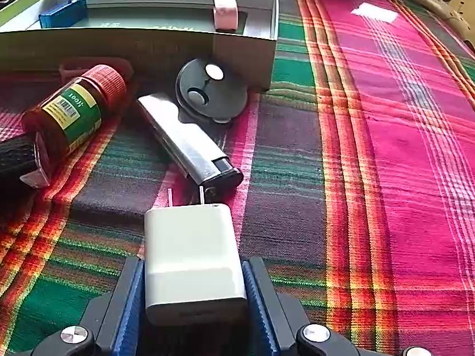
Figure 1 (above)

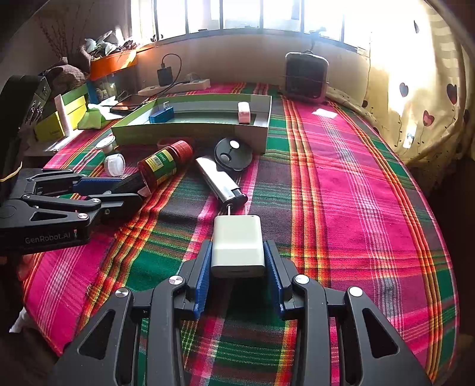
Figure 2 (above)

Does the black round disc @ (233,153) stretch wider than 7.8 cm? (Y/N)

N.

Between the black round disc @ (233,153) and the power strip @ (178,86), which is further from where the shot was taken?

The power strip.

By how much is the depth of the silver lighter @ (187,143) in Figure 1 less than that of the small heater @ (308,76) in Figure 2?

18.0 cm.

